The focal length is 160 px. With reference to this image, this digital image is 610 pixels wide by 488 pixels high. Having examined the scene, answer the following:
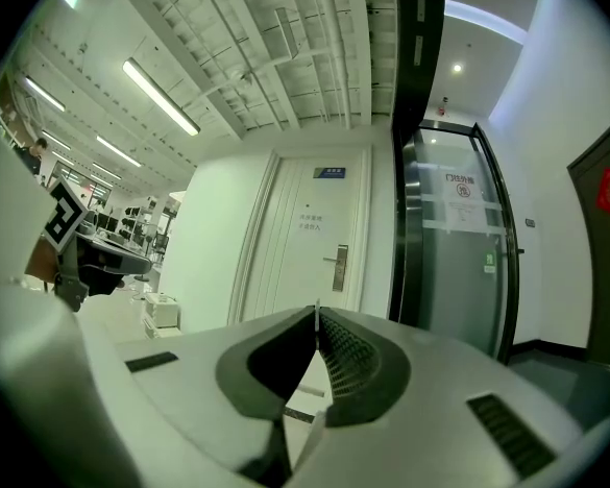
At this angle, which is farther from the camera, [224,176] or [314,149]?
[224,176]

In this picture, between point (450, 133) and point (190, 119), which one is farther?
point (190, 119)

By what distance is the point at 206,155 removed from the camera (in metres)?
2.08

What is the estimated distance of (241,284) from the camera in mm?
1310

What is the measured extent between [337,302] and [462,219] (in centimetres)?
108.8

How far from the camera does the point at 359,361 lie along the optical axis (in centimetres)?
6.6

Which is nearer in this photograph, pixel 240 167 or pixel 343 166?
pixel 343 166

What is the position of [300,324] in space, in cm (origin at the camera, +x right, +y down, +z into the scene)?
(-0.3, 4.9, 9.0)

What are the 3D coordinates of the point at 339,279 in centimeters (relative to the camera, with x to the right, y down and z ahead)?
(25.0, 26.6, 112.6)

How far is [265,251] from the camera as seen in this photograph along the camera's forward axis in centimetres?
135.6

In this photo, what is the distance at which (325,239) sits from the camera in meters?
1.25

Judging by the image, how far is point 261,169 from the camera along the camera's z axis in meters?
1.62

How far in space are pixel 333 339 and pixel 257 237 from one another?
1.40 m

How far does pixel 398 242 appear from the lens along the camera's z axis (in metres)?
0.99

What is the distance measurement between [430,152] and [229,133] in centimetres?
250.2

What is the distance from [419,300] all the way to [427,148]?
4.153 ft

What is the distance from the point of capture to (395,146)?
3.902 feet
